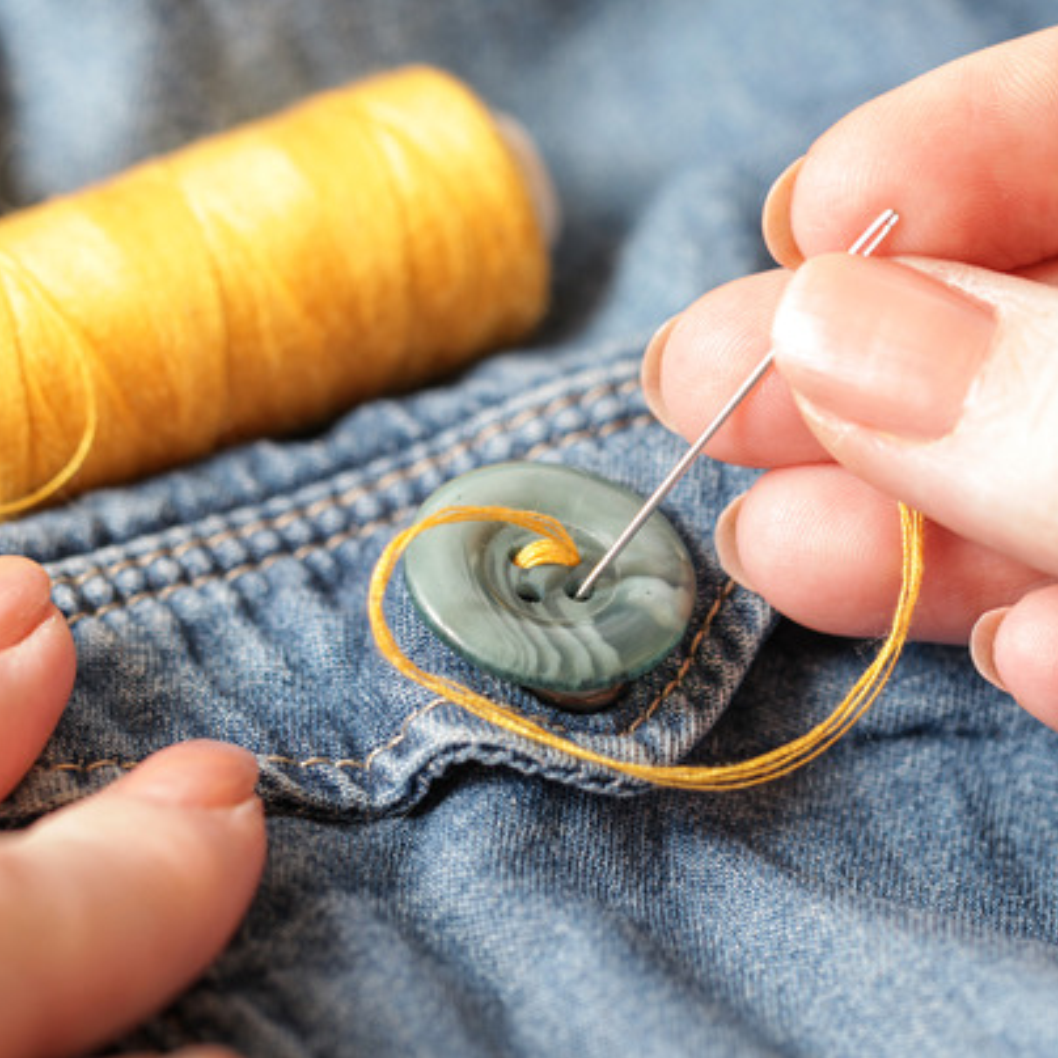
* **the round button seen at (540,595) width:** 20mm
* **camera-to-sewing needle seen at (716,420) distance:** 143mm
